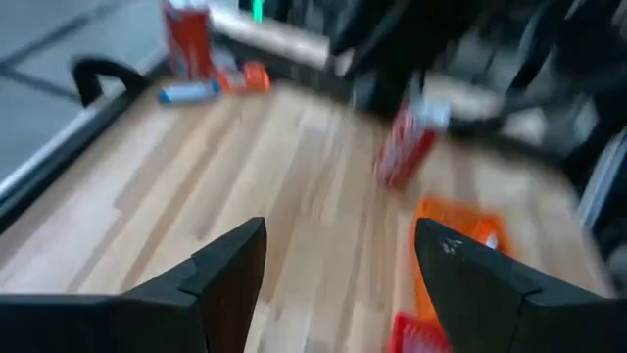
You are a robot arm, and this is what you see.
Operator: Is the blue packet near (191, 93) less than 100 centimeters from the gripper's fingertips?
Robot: yes
